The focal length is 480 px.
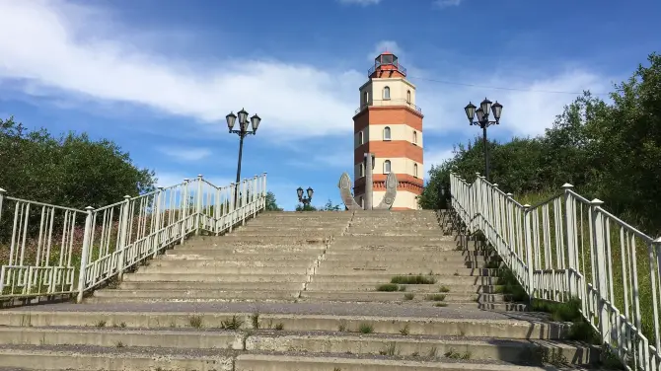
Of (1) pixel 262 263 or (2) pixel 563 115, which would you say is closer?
(1) pixel 262 263

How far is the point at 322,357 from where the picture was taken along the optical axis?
395 centimetres

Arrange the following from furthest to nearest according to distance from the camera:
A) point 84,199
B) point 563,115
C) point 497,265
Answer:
point 563,115 > point 84,199 > point 497,265

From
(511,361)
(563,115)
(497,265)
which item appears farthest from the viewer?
(563,115)

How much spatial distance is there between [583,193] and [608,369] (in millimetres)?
13670

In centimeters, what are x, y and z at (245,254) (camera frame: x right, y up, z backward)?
(-150, -121, -851)

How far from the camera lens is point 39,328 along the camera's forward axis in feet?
16.0

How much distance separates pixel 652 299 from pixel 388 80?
41170 millimetres

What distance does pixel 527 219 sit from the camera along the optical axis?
5.94 meters

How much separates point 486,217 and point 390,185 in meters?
13.2

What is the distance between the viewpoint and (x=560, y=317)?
4699 millimetres

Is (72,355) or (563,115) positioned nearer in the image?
(72,355)

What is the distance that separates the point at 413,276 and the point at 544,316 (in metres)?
2.32

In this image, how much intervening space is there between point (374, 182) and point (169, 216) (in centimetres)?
3231

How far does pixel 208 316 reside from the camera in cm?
483

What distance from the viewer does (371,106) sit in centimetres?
4238

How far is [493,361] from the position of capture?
12.8 ft

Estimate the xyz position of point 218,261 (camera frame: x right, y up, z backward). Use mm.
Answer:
(-1878, -1282, -8102)

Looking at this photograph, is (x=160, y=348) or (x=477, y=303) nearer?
(x=160, y=348)

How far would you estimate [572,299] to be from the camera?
4.71 m

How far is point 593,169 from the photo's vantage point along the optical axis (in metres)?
25.5

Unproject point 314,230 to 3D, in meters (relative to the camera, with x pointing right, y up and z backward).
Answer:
(-0.36, -0.98, -10.58)

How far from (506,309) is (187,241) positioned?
6.12m
